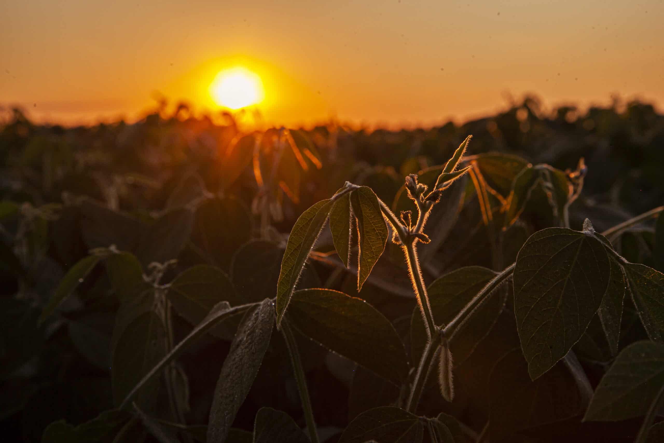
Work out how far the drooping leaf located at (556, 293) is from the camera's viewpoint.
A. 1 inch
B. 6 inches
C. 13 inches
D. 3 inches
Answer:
C.
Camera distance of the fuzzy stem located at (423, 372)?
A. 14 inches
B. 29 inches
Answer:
A.
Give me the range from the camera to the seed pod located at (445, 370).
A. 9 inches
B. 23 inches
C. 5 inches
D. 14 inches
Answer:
D.
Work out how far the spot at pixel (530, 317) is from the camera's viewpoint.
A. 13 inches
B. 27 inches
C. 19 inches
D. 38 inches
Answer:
A.
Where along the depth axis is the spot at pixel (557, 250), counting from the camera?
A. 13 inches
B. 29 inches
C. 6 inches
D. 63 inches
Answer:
A.
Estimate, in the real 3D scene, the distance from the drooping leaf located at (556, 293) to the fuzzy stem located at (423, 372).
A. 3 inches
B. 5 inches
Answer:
A.
